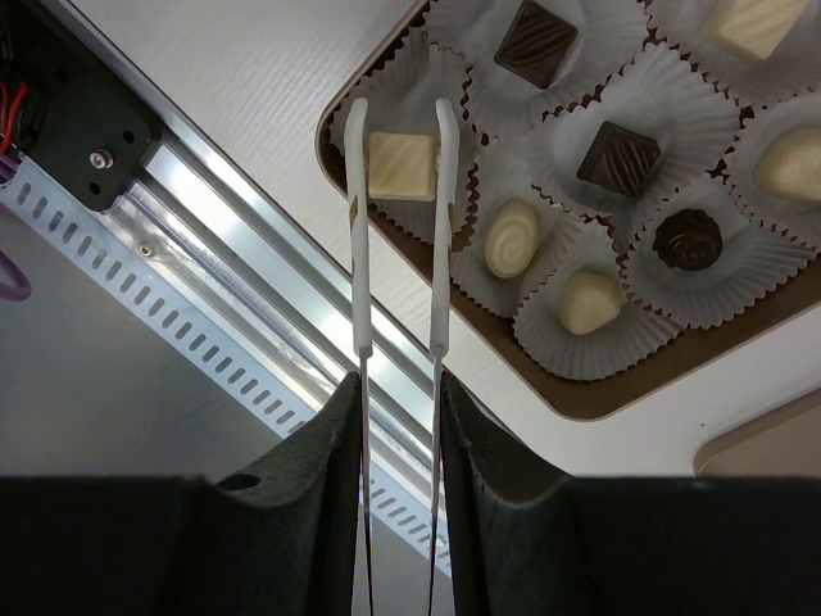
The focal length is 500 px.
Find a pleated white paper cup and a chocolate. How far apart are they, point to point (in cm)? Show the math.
Pleated white paper cup: at (506, 103), depth ≈ 21.8 cm
Chocolate: at (534, 48), depth ≈ 20.4 cm
Gap in the image plane ≈ 1.9 cm
Depth gap = 21.8 − 20.4 = 1.4 cm
Distance = √(gap in the image plane² + depth gap²) = √(1.9² + 1.4²) = 2.4 cm
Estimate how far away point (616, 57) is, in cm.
19.3
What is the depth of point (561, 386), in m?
0.26
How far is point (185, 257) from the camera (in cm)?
29.4
